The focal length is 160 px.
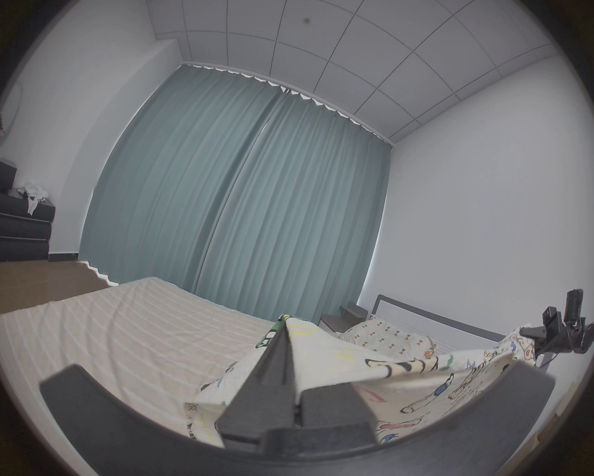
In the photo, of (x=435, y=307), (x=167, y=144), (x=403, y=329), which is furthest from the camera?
(x=167, y=144)

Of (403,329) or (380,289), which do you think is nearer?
(403,329)

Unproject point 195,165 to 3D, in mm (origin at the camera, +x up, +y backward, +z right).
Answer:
(699, -1307, -962)

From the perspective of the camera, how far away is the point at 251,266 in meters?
1.42

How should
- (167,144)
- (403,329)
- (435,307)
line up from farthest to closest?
(167,144), (403,329), (435,307)

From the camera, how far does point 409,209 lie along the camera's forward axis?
1.41m

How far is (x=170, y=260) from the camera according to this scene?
3.990 ft

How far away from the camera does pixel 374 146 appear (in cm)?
187.3

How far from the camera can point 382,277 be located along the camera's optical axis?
1484 millimetres

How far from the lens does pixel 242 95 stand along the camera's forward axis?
4.727ft

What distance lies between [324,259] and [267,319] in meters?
0.80

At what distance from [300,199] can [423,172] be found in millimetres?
1339

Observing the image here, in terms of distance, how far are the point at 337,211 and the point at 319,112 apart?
1.30 m

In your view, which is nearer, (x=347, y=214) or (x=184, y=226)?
(x=184, y=226)

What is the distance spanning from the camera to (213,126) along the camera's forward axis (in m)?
1.35

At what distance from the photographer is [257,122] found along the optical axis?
1478mm

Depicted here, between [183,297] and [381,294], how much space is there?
66.56 inches

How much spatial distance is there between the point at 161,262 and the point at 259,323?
1052 millimetres

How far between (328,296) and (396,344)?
2.870 ft

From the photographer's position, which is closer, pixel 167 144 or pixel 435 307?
pixel 435 307

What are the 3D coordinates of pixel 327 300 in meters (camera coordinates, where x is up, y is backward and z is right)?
(-0.682, -1.659, 0.344)

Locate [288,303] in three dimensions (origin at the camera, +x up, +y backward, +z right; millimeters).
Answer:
(-631, -1487, -77)

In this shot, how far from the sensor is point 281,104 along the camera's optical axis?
5.115ft
